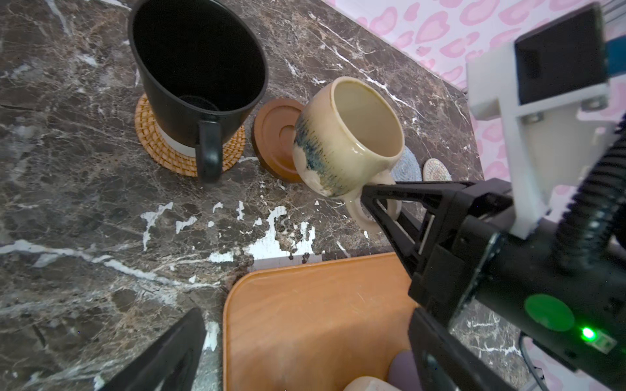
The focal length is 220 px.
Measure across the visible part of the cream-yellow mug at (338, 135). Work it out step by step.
Real size ≈ 9.8 cm
Endpoints: (304, 108), (392, 178)
Size in pixels = √((392 - 304)² + (178 - 108)²) = 112 px
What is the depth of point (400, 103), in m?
0.468
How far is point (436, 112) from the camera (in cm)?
54.3
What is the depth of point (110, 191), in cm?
19.3
